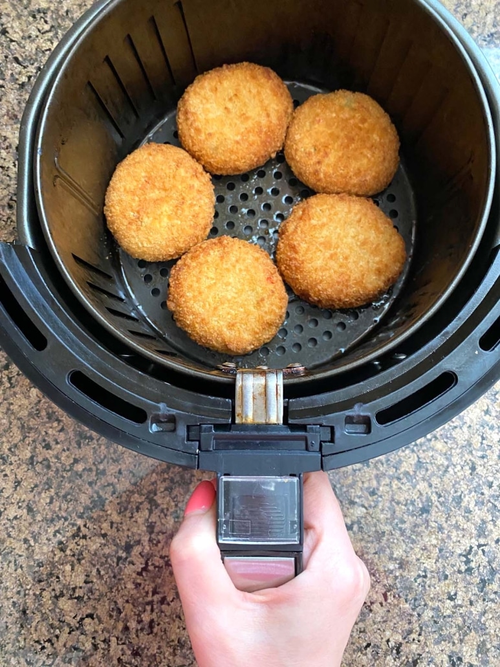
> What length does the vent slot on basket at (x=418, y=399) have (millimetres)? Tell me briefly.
Approximately 40 mm.
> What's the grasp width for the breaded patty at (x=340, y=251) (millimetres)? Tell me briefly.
Around 71 mm across.
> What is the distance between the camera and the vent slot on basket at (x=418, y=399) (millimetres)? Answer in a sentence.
The depth is 329 mm.
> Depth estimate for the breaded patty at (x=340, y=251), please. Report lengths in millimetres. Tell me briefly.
Around 410 mm.
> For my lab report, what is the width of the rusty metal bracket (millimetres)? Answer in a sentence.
I'd say 24 mm.
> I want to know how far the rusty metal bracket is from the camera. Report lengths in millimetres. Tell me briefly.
316 mm, roughly.
